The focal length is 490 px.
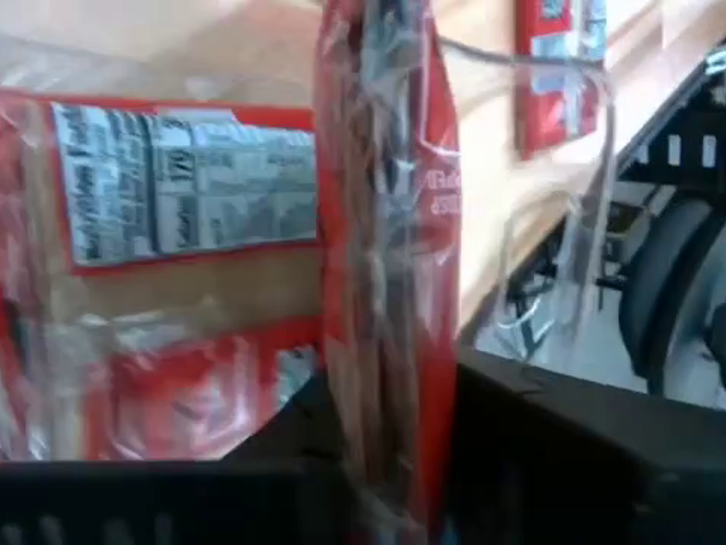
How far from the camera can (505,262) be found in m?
0.399

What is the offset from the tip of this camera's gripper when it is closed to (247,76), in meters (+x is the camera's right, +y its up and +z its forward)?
(-0.053, 0.100, 0.088)

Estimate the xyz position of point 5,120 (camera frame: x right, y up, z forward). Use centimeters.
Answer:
(-10.4, 4.4, 13.7)

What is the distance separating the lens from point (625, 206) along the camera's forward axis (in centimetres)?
42.4

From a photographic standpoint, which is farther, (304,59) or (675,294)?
(675,294)

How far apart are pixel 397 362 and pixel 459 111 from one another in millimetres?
276

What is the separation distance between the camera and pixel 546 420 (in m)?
0.058

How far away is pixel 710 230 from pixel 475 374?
160.5 cm

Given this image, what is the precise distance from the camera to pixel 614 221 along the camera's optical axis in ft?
1.374

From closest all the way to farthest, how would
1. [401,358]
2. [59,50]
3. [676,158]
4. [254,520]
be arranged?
[254,520] < [401,358] < [59,50] < [676,158]

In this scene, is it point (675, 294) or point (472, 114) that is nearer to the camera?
point (472, 114)

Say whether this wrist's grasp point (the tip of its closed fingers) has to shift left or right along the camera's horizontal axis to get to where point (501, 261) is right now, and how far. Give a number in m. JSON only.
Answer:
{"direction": "right", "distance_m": 0.104}

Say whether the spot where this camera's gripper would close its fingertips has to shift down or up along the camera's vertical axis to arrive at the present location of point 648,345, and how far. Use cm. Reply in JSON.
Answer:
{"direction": "down", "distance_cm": 18.2}

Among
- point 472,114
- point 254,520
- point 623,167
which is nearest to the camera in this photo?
point 254,520

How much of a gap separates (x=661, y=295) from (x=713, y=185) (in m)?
0.637

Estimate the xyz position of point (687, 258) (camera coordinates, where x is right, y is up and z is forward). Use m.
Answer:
(0.885, 0.039, 1.361)

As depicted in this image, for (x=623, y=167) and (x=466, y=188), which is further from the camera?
(x=623, y=167)

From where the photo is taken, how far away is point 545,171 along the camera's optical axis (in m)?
0.403

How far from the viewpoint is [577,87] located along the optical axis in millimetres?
391

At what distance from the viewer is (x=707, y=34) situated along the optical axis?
570 millimetres

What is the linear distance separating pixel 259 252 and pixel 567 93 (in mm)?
301

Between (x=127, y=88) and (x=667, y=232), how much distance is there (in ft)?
4.969

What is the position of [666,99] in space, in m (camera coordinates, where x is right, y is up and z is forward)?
(0.324, 0.186, 0.534)

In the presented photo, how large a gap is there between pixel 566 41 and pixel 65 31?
0.332 m

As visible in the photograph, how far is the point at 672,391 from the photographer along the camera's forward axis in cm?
147.7

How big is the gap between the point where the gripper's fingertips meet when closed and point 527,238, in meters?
0.331

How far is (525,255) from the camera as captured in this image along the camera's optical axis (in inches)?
16.33
